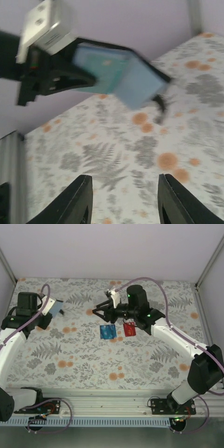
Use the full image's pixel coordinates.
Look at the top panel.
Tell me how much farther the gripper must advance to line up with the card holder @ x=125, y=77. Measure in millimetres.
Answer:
Looks like 216mm.
